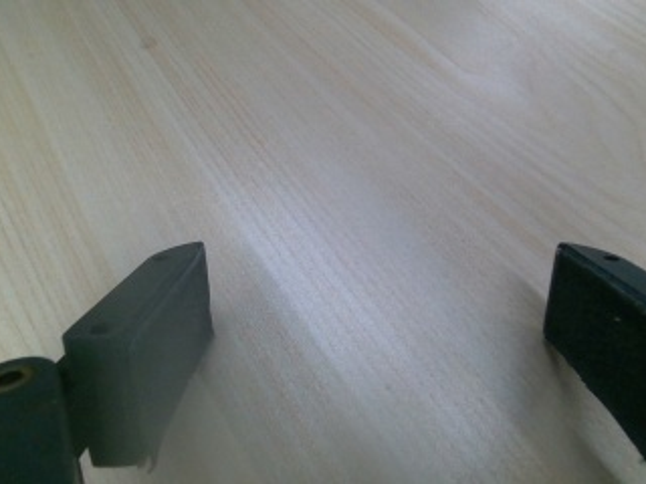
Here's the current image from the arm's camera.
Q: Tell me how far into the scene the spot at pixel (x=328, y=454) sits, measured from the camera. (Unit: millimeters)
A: Estimated at 91 mm.
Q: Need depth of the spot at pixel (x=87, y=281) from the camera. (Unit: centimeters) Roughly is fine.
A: Looks like 11 cm.
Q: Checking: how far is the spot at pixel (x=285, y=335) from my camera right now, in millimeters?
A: 103 mm, roughly.
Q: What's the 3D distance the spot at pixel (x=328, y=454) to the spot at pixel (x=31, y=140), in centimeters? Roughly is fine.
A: It's about 13 cm.
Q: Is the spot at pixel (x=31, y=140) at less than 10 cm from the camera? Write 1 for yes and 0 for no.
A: 0
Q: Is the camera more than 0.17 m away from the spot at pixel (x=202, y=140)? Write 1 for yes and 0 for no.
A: 0
